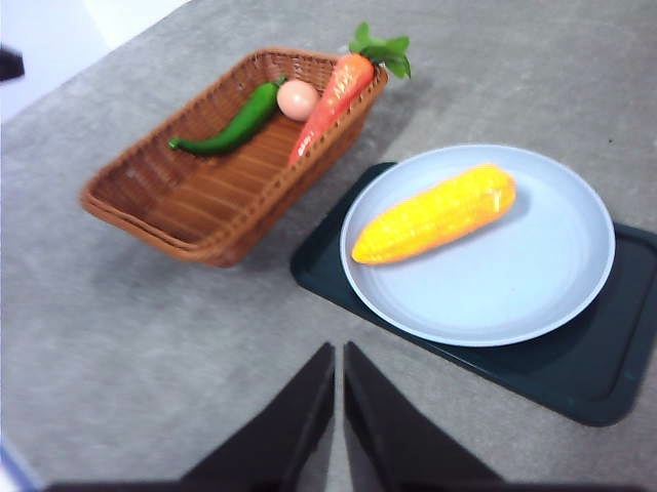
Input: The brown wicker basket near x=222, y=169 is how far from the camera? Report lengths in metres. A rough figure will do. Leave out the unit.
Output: 0.51
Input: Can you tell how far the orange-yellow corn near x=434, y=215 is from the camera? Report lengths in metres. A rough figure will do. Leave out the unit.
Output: 0.35
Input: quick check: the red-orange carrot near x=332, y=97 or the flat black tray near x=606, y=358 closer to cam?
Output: flat black tray
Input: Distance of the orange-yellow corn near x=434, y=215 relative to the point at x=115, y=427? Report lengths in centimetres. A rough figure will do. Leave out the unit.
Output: 28
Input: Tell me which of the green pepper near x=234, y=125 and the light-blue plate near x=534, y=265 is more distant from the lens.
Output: green pepper
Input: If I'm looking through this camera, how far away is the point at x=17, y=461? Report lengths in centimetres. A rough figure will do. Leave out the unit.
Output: 34
